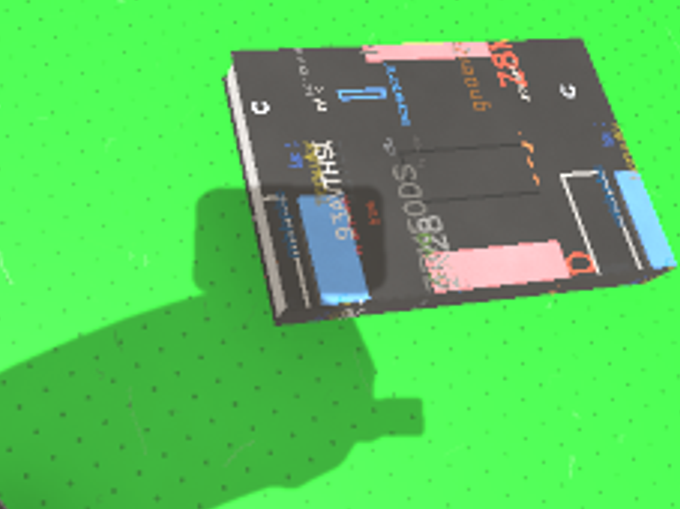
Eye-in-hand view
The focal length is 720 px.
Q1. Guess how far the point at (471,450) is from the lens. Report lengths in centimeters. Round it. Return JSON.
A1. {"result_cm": 32}

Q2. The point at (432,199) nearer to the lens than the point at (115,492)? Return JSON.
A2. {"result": false}

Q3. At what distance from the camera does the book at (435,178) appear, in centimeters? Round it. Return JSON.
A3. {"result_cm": 35}

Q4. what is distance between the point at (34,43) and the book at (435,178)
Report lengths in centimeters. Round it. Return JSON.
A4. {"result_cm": 20}

